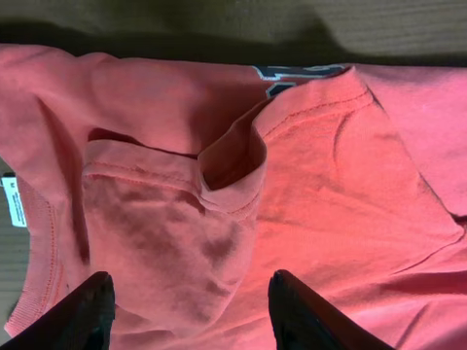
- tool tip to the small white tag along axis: 9 centimetres
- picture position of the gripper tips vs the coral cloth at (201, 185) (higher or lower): lower
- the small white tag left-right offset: left: 10 centimetres
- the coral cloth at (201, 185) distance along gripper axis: 7 centimetres
